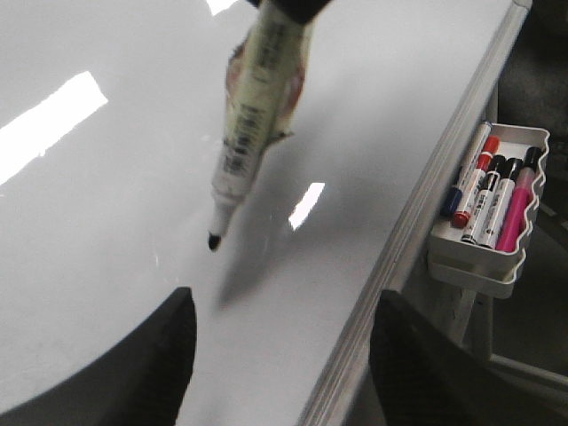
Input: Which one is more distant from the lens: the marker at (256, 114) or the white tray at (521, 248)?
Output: The white tray.
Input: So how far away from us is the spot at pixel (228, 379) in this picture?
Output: Around 0.178 meters.
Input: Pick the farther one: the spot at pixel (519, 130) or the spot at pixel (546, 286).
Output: The spot at pixel (546, 286).
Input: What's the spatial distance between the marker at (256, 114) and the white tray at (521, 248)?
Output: Around 0.365 meters.
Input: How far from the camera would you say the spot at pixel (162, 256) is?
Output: Around 0.196 meters.
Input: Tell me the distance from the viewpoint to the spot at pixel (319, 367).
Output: Around 0.194 meters.
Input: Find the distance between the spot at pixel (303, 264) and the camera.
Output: Around 0.212 meters.
